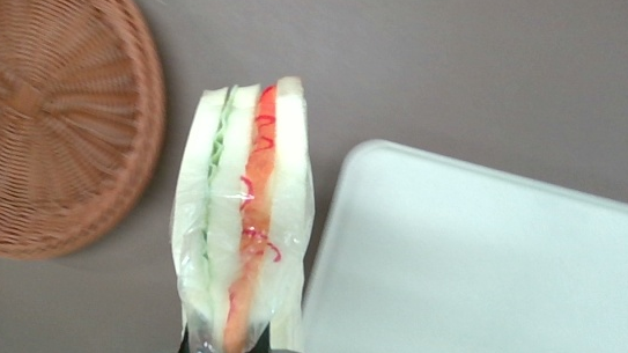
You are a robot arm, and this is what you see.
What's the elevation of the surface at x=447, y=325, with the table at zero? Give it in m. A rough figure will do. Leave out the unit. 0.00
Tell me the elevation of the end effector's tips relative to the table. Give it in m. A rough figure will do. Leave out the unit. 0.28
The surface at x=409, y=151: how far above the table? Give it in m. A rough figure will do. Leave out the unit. 0.00
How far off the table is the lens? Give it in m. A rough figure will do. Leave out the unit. 0.43
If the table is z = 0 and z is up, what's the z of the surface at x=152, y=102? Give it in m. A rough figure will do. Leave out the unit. 0.06
